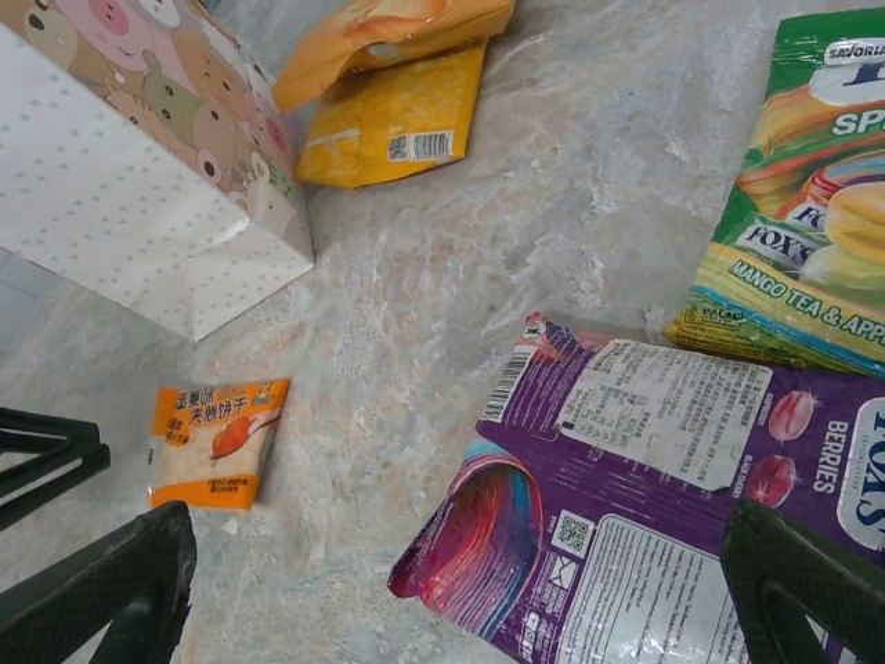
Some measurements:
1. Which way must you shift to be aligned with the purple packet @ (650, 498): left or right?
right
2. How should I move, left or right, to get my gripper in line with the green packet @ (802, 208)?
right
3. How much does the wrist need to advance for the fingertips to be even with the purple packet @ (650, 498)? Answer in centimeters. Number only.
5.9
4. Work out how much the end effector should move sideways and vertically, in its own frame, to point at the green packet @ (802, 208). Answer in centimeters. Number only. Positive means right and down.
(12.2, -2.9)
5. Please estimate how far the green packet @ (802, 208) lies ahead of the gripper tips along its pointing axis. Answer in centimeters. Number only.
12.1
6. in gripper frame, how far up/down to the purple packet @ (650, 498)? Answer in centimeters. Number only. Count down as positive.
4.7
